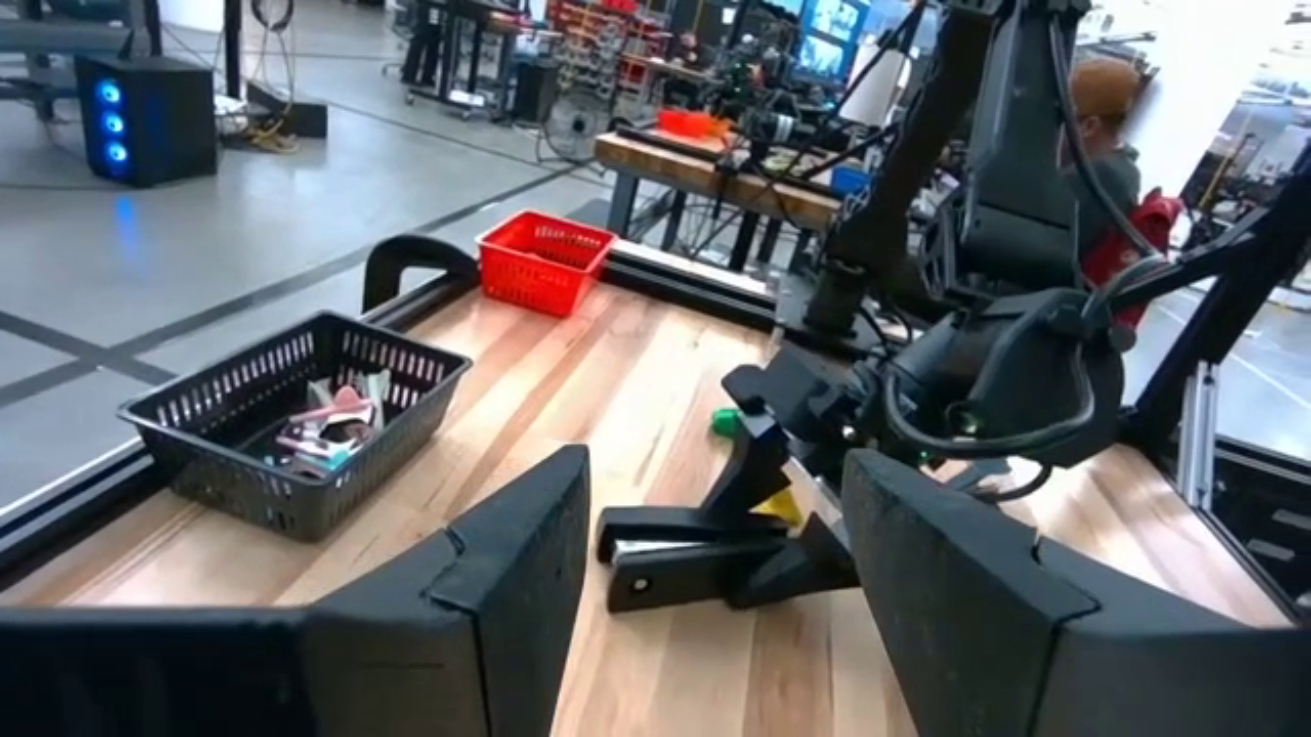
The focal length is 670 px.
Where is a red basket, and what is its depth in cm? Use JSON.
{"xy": [535, 275], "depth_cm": 64.6}
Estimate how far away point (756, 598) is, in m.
0.367
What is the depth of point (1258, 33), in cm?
329.6
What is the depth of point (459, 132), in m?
4.780
